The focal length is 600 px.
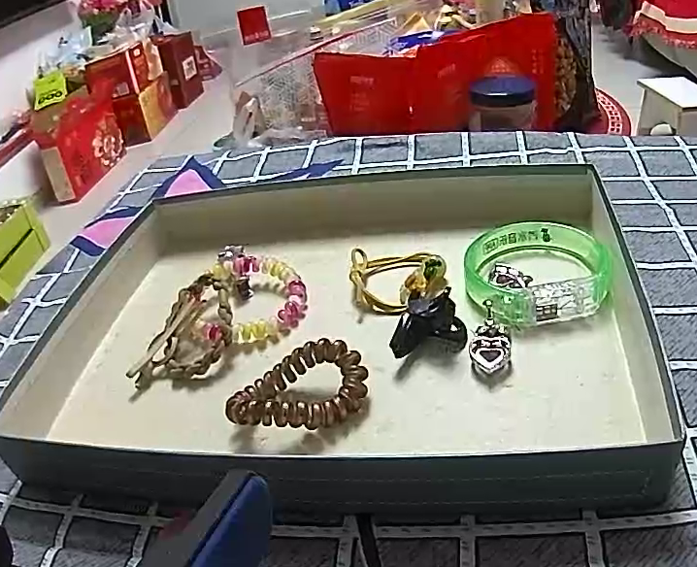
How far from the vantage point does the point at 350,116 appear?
0.812 meters

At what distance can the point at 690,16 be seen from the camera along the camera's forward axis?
5.340 ft

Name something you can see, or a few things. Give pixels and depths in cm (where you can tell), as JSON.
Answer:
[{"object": "brown spiral hair tie", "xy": [300, 385]}, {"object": "braided tan band", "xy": [230, 311]}, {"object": "yellow cord", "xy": [390, 277]}, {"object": "shallow grey-green tray", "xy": [347, 476], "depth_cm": 19.2}, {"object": "green bangle", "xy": [538, 277]}, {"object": "silver heart charm", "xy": [489, 347], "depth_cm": 25.5}]

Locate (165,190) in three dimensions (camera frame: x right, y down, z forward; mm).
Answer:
(-160, -79, 495)

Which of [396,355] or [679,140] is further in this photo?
[679,140]

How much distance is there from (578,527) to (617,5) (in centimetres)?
277.3

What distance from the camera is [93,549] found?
0.706 ft

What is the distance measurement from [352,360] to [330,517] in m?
0.068

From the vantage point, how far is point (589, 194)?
0.329m

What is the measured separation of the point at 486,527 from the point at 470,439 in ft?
0.130

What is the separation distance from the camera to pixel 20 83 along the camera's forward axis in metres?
2.380

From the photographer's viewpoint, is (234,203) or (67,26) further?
(67,26)

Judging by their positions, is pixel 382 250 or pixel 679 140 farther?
pixel 679 140

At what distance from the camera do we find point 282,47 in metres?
0.939

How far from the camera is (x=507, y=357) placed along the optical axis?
0.248 m

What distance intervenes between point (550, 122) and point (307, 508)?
76.2cm

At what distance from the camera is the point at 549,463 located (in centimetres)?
17.3

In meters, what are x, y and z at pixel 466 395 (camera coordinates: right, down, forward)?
(0.048, 0.047, 0.242)
